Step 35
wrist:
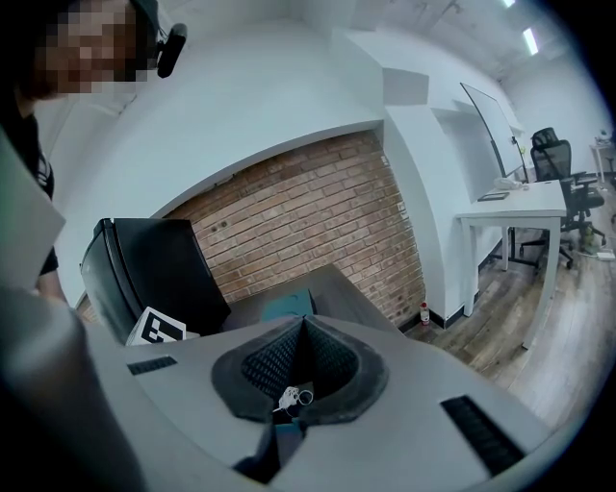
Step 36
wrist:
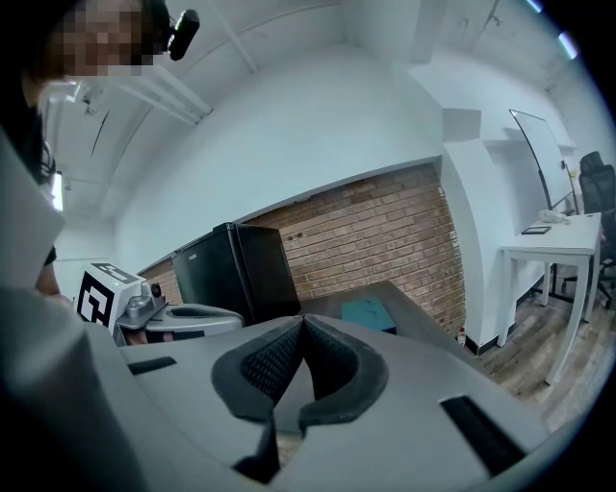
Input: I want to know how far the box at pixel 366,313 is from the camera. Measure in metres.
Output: 0.449
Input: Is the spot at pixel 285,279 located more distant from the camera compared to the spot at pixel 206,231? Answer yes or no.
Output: no
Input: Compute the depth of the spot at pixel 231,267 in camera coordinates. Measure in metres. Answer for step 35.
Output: 0.785
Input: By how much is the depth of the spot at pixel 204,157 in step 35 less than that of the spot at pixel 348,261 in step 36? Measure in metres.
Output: 0.329
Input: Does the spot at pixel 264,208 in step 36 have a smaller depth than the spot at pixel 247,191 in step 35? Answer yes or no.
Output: no
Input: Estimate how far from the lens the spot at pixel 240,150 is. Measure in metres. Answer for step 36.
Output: 0.965
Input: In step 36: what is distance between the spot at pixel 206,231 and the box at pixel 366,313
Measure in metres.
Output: 1.216
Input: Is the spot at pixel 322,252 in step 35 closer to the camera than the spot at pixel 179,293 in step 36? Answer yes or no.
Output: yes
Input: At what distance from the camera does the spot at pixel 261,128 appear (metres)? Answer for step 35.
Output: 0.602
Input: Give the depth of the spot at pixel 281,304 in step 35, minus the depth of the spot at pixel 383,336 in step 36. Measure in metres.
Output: 0.343
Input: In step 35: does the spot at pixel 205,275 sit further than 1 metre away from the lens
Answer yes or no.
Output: no
